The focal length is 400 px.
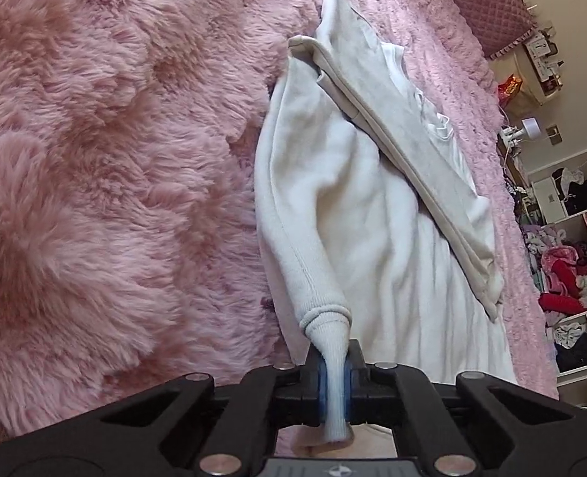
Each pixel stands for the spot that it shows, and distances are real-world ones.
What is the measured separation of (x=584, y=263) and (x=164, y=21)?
8.993 ft

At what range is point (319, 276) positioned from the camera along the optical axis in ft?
0.47

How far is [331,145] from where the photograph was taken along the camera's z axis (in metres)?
0.28

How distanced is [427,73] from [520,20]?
5.220 ft

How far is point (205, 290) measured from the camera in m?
0.16

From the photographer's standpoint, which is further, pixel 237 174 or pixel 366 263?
pixel 366 263

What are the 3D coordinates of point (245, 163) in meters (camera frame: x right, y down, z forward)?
(-0.026, -0.039, 0.207)

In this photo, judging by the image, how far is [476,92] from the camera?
142.2cm

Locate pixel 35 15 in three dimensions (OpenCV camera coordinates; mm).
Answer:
(-113, -95, 125)

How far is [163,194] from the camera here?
160 mm

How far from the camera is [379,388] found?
95 millimetres

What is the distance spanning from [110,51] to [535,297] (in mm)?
940

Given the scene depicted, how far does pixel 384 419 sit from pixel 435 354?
237mm

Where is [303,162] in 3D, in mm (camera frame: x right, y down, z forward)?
(6, -45, 236)

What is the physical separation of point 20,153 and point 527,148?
10.179 ft

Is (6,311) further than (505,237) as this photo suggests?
No

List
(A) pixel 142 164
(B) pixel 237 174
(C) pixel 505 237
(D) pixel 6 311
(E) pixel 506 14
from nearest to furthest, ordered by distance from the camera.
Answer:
(D) pixel 6 311, (A) pixel 142 164, (B) pixel 237 174, (C) pixel 505 237, (E) pixel 506 14

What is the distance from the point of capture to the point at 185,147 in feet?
0.58

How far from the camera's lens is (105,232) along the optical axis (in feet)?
0.44

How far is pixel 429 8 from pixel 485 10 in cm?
55.1

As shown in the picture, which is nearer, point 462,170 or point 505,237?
point 462,170

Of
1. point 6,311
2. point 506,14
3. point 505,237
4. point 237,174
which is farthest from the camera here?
point 506,14

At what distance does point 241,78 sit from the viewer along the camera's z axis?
0.753ft
